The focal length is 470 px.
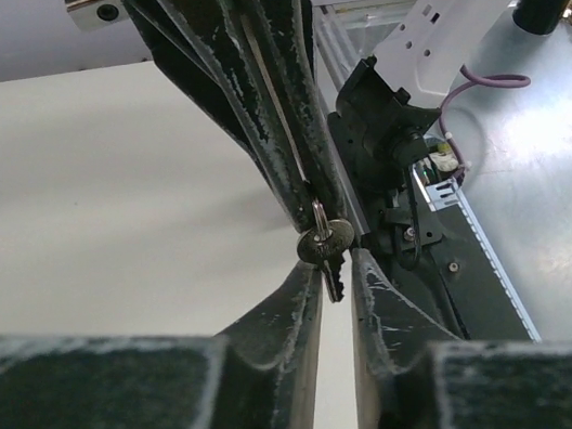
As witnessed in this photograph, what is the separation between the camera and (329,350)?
433 millimetres

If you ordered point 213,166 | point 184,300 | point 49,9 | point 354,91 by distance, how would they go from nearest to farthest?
point 354,91
point 184,300
point 213,166
point 49,9

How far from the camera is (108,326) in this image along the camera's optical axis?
0.450 meters

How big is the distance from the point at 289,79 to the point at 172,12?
0.086 feet

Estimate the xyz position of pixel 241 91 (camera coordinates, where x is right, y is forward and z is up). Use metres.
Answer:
(-0.009, 0.099, 0.026)

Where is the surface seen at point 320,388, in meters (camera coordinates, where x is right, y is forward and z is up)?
(0.031, 0.417, -0.154)

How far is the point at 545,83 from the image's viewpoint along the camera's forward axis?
0.602 meters

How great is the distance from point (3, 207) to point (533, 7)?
0.720 meters

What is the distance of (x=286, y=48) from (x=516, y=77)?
2.024ft

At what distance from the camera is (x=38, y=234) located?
0.500m

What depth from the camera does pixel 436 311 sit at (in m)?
0.444

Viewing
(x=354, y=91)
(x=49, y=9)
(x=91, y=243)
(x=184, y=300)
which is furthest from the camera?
(x=49, y=9)

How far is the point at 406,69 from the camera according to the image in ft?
1.228

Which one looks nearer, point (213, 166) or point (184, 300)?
point (184, 300)

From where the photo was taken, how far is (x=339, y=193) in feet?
0.363

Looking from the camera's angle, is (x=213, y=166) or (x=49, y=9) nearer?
(x=213, y=166)

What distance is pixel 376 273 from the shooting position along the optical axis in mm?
117

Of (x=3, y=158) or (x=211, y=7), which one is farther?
(x=3, y=158)

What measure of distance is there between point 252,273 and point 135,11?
363 millimetres

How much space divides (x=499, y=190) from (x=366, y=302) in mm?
480

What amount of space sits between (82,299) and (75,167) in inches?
6.26

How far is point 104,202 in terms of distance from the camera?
51.8cm

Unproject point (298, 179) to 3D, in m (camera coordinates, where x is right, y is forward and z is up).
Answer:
(0.003, 0.107, 0.008)
